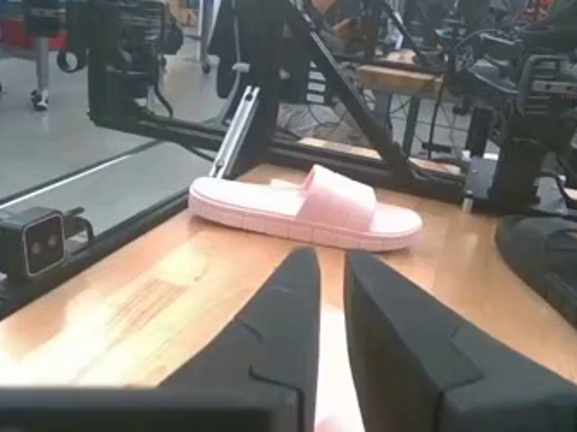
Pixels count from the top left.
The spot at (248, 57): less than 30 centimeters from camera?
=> nope
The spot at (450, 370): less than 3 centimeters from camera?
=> nope
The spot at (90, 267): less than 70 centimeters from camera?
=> yep
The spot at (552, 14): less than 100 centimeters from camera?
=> yep
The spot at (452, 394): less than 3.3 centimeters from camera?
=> nope
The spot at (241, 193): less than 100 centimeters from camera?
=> yep
